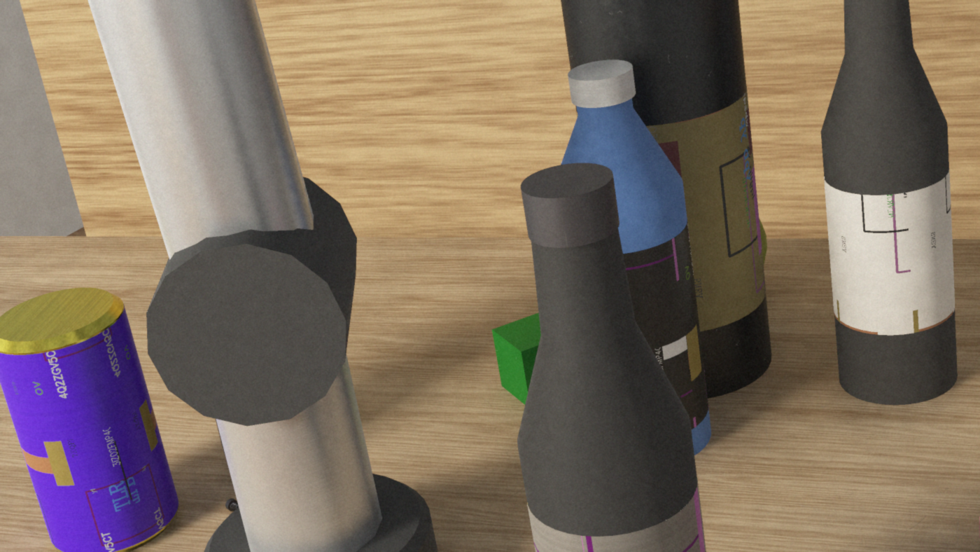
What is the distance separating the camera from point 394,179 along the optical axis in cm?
132.6

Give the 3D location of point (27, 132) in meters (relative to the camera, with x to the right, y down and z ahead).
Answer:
(-1.012, -0.315, 3.413)

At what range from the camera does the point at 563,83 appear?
1230 millimetres

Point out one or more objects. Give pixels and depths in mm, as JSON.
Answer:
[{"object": "bottle", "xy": [598, 388], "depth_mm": 508}]

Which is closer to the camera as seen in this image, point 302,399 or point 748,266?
point 302,399

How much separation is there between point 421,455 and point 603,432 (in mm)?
321

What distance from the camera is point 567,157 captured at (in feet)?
2.399

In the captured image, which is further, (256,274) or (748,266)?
(748,266)

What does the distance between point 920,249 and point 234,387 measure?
1.121ft

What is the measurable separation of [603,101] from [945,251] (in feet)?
0.631

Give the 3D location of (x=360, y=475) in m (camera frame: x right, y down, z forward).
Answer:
(-0.056, 0.087, 0.676)

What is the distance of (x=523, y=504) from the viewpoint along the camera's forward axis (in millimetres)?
759

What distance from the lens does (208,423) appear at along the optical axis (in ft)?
2.916

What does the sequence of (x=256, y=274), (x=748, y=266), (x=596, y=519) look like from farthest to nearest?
(x=748, y=266) > (x=256, y=274) > (x=596, y=519)

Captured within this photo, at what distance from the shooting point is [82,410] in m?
0.739

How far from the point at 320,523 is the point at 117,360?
0.147 meters

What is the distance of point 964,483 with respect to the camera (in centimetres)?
71.7

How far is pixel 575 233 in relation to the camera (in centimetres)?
49.1
